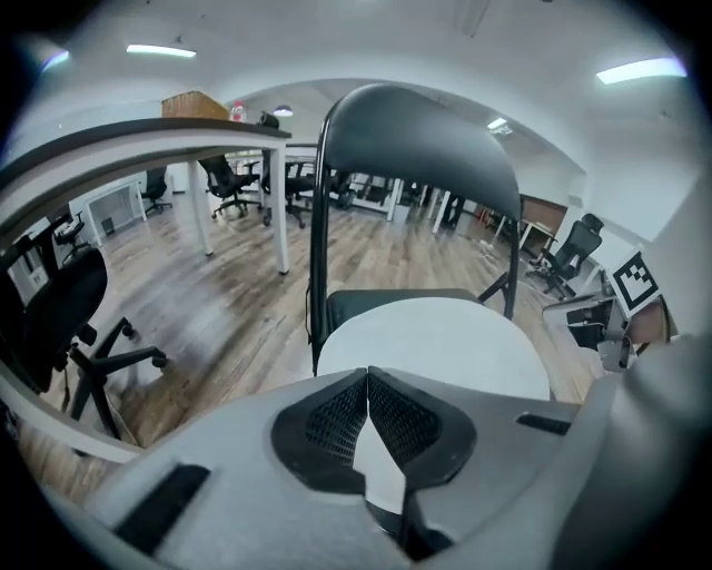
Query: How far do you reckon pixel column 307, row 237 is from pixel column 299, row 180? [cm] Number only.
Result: 61.6
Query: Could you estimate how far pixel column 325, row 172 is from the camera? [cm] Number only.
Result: 18.1
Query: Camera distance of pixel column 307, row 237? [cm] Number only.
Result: 145.0
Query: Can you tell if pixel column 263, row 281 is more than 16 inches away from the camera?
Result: Yes
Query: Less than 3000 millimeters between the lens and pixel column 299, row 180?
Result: Yes
